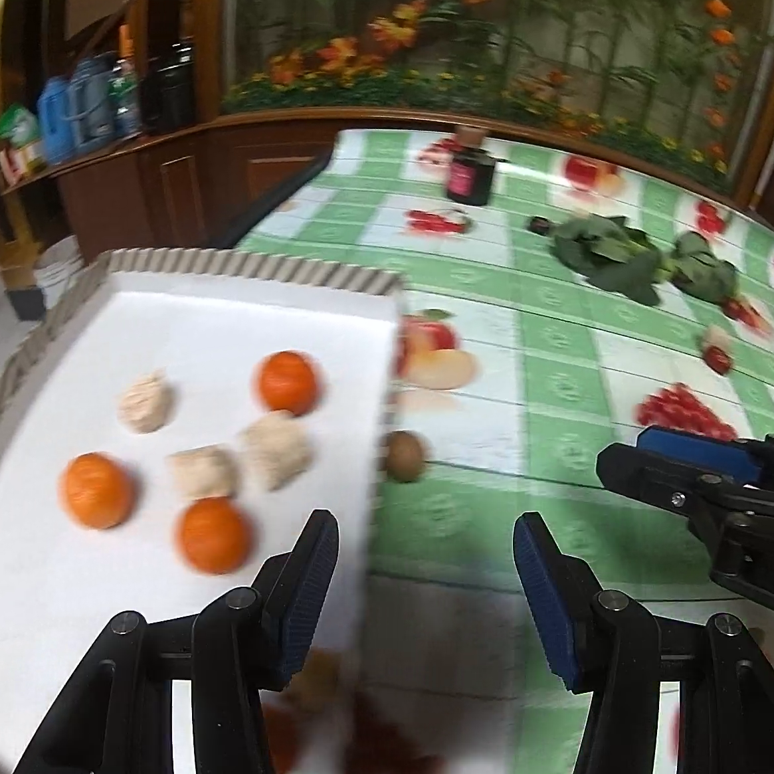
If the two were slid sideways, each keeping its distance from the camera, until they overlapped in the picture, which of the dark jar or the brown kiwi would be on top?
the brown kiwi
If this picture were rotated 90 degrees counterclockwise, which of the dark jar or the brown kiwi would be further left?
the dark jar
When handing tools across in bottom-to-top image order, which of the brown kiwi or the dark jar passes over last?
the dark jar
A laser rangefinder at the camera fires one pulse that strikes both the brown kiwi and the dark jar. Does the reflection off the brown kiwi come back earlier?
yes
